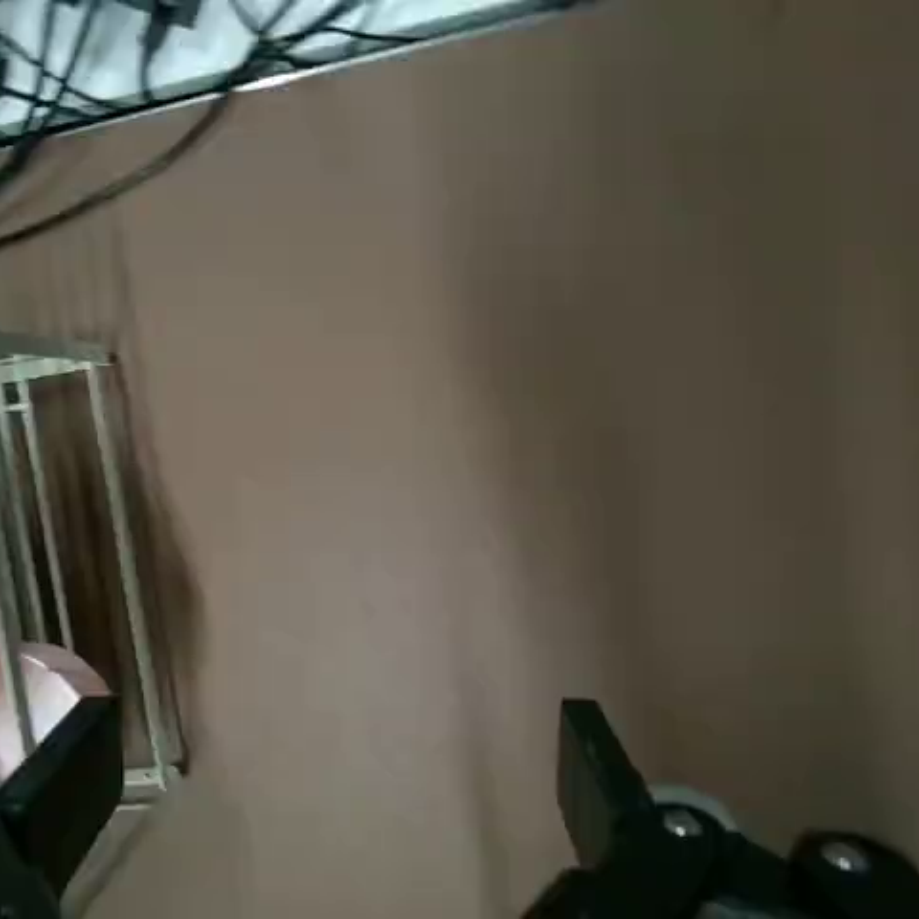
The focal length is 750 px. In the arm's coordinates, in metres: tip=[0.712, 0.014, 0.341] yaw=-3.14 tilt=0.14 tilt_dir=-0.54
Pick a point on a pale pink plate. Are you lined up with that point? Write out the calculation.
Pale pink plate: pixel (35, 694)
Where the gripper would land: (440, 518)
Gap right in the picture ≈ -0.210 m
Gap up in the picture ≈ -0.084 m
Picture right, in the arm's axes = (cos(yaw), sin(yaw)) = (cos(-3.14), sin(-3.14)) = (-1.000, -0.002)
Picture up, in the arm's axes = (-sin(yaw), cos(yaw)) = (0.002, -1.000)
Move = gap right * picture right + gap up * picture up = -0.210 * (-1.000, -0.002) + (-0.084) * (0.002, -1.000) = (0.210, 0.084) m
Goal = tip + move = (0.712, 0.014) + (0.210, 0.084) = (0.922, 0.098) m
Distance to move = sqrt(0.210^2 + 0.084^2) = 0.226 m
Lined up (within 0.02 m)? 0.226 >= 0.02, so no
